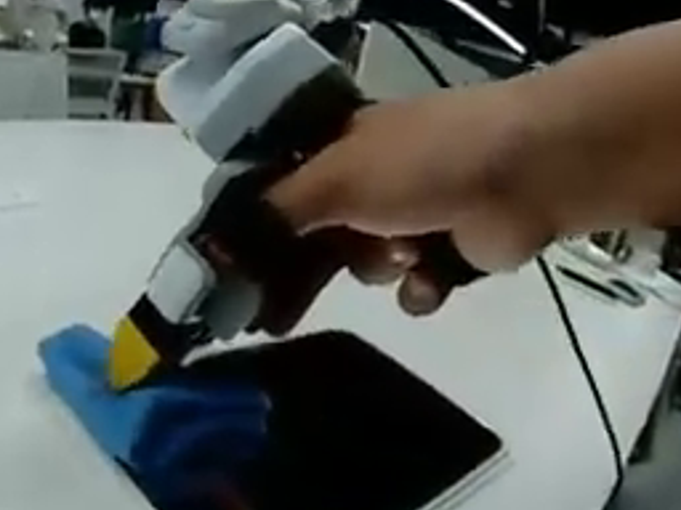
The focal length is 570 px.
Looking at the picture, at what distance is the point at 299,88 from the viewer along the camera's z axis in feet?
0.687

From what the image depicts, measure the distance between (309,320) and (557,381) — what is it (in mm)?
255

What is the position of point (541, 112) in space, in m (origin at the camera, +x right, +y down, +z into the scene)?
(0.069, -0.050, 0.180)

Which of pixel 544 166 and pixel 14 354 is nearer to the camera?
pixel 544 166

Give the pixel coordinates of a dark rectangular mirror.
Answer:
(352,452)

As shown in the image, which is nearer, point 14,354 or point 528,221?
point 528,221

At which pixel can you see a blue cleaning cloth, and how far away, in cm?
[139, 413], 23.1 cm

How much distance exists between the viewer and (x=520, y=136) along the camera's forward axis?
182 mm

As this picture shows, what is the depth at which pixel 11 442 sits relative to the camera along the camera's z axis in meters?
0.227

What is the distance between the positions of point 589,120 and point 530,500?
24.1 cm

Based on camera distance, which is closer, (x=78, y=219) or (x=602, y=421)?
(x=602, y=421)

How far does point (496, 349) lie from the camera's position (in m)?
0.534

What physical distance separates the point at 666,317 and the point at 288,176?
106.4 cm

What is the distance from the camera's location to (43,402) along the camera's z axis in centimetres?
26.3

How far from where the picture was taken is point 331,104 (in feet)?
0.726

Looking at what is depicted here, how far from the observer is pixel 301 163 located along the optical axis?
22.2 centimetres

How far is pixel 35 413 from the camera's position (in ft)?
0.833

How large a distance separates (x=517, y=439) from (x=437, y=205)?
25.5 centimetres

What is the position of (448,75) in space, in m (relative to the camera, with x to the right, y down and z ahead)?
(0.312, -0.499, 1.487)
